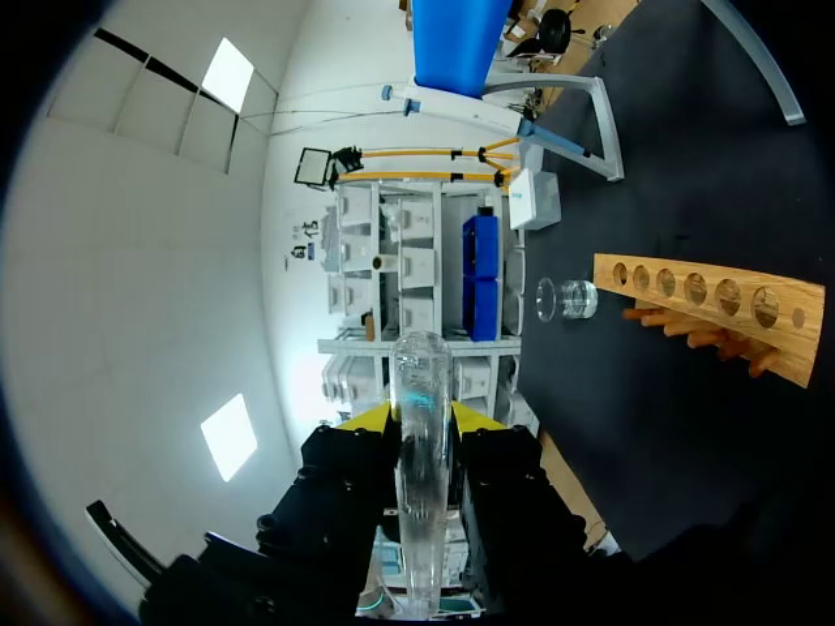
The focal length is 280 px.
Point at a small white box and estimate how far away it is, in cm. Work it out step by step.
Location: (471, 368)
Opposite edges: (472, 357), (472, 397)
Apparent size = 397 - 357 = 40 px
Real size ≈ 29.6 cm
Depth = focal length · real size / apparent size = 280 · 29.6 / 40 = 207.2 cm
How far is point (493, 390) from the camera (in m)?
1.94
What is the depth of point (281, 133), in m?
2.13
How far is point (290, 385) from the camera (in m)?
2.56
